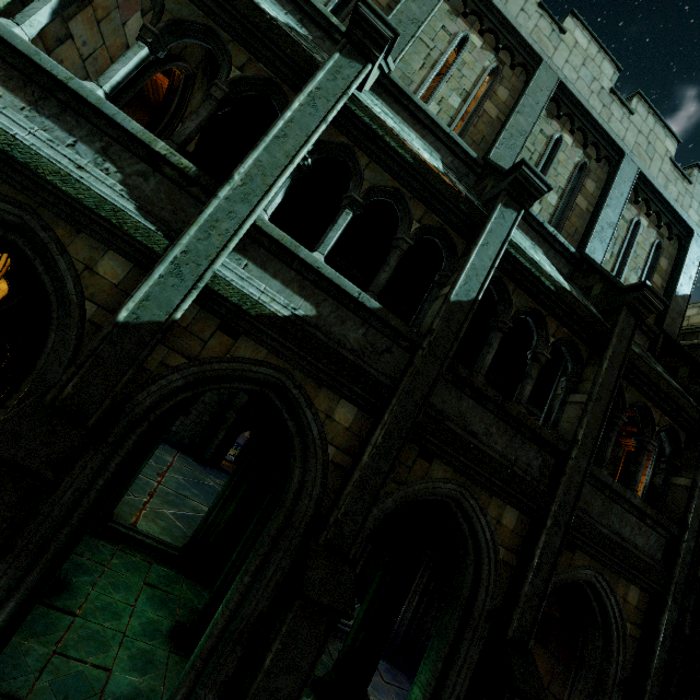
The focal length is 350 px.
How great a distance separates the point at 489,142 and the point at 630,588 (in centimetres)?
919

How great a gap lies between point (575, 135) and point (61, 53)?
34.6ft

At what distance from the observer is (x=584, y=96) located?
874cm

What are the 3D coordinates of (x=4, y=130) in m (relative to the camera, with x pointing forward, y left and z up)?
(3.45, 3.40, 2.16)

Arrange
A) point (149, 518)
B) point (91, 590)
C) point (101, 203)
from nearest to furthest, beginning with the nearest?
point (101, 203)
point (91, 590)
point (149, 518)

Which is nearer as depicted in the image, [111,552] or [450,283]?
[450,283]

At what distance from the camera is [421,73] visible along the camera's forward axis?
7.29 meters

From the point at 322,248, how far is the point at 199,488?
1331cm

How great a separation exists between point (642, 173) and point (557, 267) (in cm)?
416

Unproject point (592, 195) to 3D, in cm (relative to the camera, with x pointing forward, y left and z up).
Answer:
(883, -611, 390)

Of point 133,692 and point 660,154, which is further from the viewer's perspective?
point 660,154

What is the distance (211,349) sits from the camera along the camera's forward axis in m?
4.16

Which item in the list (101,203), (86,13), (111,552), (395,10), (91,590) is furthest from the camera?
(111,552)

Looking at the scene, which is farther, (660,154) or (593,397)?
(660,154)

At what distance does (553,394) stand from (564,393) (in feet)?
0.76

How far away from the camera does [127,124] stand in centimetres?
391

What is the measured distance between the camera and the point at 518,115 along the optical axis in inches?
308

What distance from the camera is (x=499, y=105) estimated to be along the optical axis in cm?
798

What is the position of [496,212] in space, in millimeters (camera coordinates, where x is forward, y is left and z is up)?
(5527, -2306, 2168)

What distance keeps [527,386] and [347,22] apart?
7.67 m

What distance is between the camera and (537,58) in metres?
8.29

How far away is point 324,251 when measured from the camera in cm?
493

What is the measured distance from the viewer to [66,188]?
359 cm
